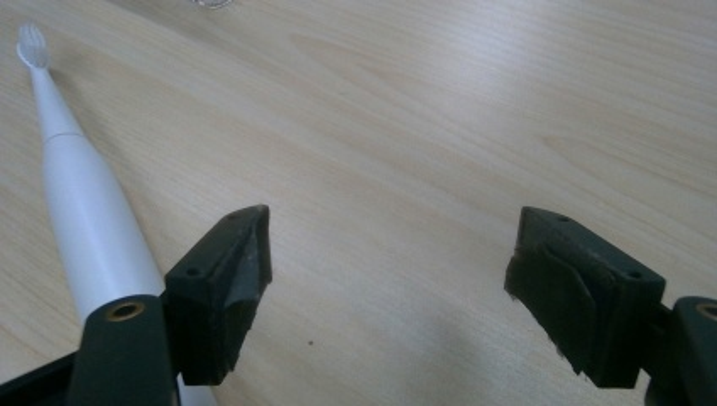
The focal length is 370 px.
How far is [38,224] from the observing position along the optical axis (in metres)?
0.15

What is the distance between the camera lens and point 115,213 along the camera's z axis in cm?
14.2

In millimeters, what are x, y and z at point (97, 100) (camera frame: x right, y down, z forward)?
(-129, -51, 181)

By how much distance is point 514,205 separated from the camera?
0.16 m

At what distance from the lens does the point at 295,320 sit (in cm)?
13.2

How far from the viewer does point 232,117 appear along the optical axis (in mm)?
178

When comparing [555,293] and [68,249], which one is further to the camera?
[68,249]

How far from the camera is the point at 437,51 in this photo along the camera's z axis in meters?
0.21

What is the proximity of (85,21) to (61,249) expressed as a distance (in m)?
0.15

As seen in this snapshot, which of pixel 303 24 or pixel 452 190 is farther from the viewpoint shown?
pixel 303 24

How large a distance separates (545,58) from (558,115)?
44 mm

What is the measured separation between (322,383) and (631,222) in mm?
143

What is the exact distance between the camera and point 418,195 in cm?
15.9

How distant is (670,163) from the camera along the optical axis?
173 mm

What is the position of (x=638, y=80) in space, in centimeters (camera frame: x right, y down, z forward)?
(15.4, -6.7, 20.0)

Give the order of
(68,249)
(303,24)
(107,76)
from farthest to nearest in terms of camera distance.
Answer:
(303,24), (107,76), (68,249)

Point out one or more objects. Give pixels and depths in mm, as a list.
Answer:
- toothbrush (80,203): 140 mm

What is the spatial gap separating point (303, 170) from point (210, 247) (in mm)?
94
